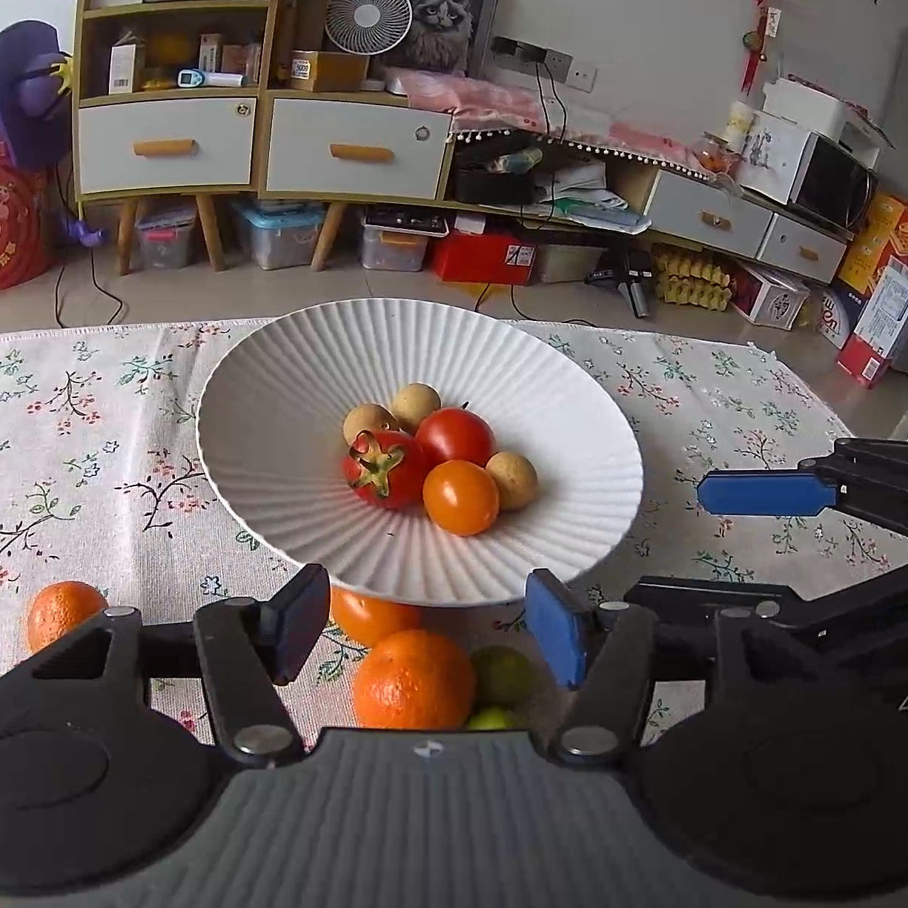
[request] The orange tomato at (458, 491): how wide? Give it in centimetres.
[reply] 3.1 centimetres.
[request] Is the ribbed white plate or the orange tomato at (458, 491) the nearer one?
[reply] The orange tomato.
